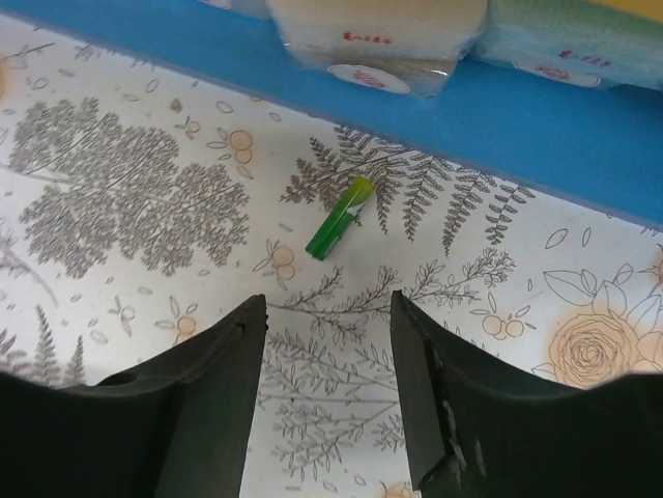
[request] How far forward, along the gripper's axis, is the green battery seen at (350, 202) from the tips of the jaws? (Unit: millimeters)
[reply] 57
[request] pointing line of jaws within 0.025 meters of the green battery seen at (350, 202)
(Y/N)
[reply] Y
